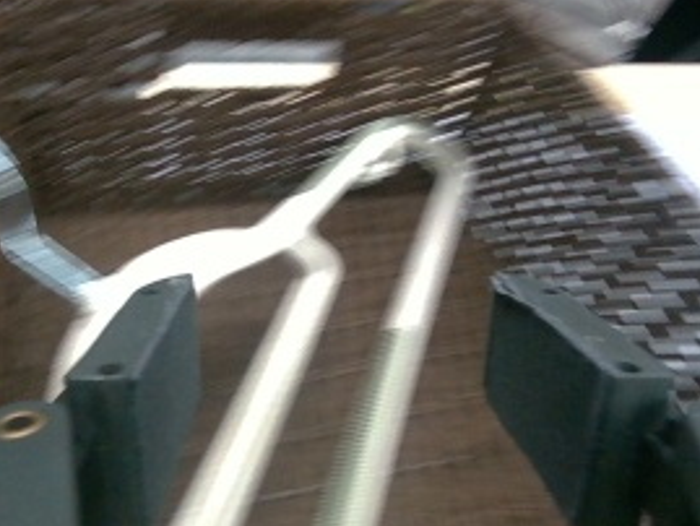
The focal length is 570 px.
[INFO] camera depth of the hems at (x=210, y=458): Hems not visible
[INFO] pixel (x=326, y=480) to pixel (x=50, y=329) straight line: 141 millimeters
[INFO] pixel of the basket: (x=592, y=209)
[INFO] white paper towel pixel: No white paper towel in view
